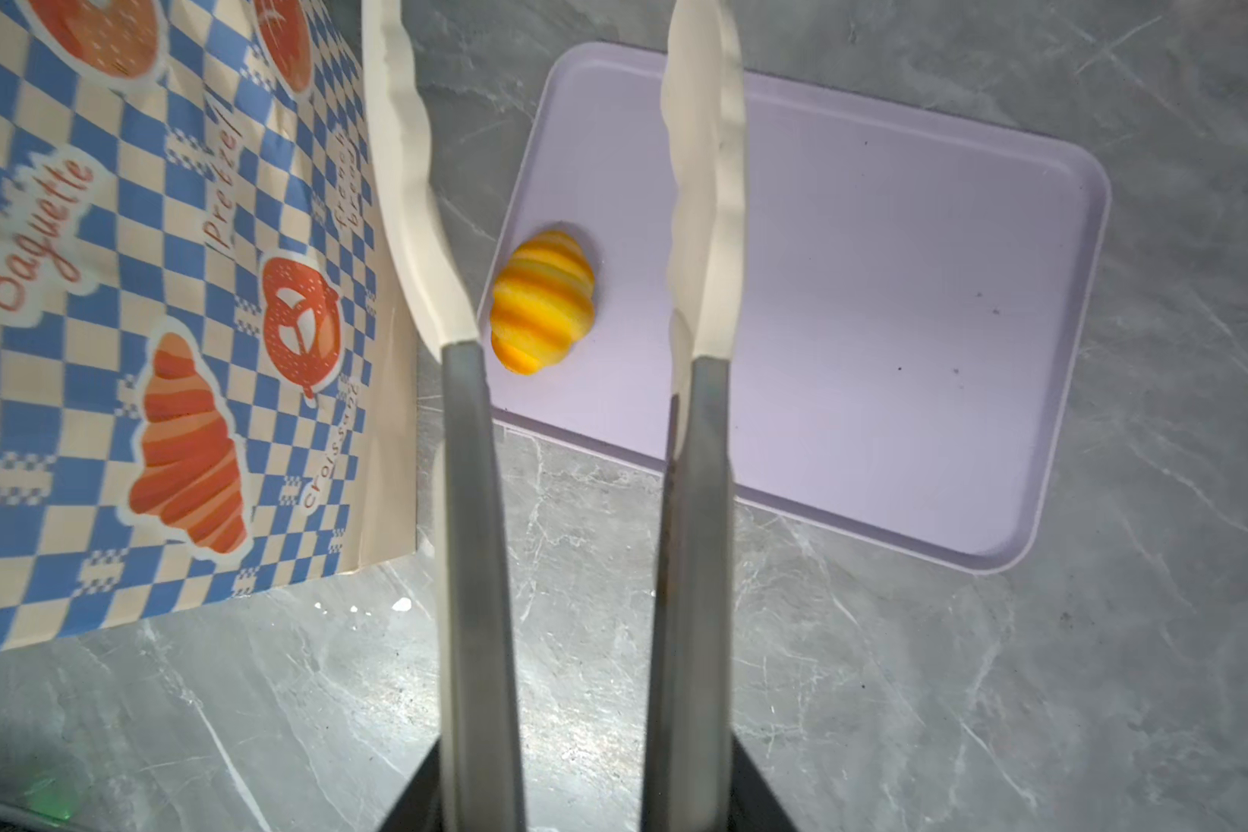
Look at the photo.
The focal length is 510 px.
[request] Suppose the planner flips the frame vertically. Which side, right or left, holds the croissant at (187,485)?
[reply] left
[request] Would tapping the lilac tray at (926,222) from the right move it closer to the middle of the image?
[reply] yes
